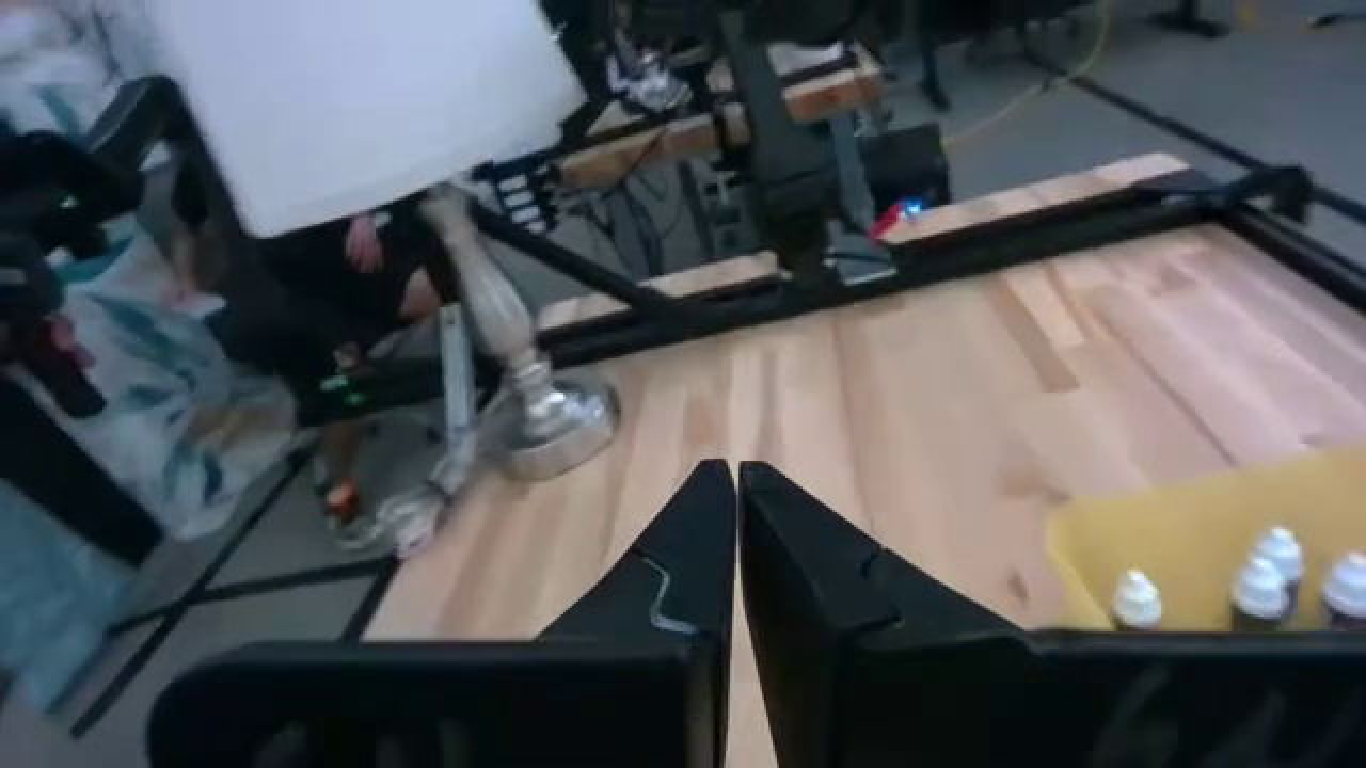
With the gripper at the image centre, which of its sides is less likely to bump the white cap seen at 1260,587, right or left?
left
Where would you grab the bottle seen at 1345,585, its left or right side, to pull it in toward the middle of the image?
left
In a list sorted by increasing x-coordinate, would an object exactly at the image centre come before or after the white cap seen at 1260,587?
before
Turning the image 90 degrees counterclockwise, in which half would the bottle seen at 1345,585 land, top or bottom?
top
